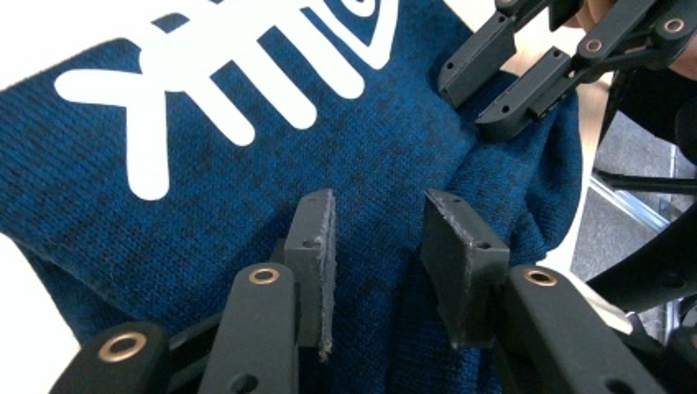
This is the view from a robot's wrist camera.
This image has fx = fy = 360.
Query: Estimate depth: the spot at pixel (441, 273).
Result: Approx. 8.4 centimeters
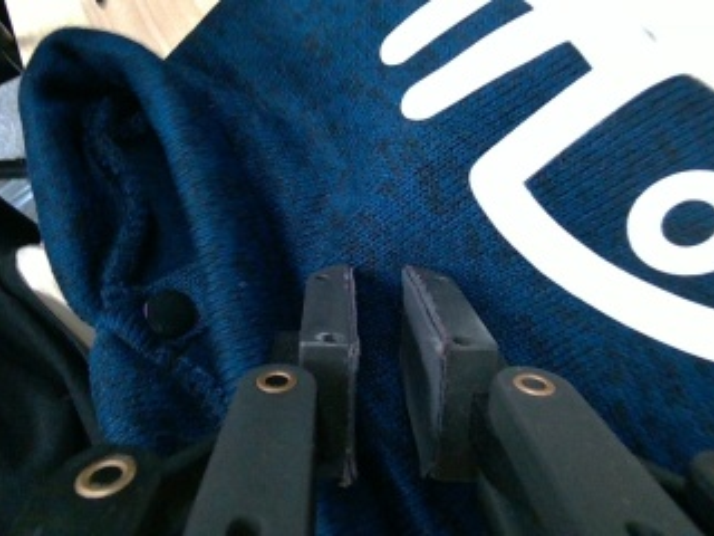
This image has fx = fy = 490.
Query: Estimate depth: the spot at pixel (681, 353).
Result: Approx. 10.3 centimeters
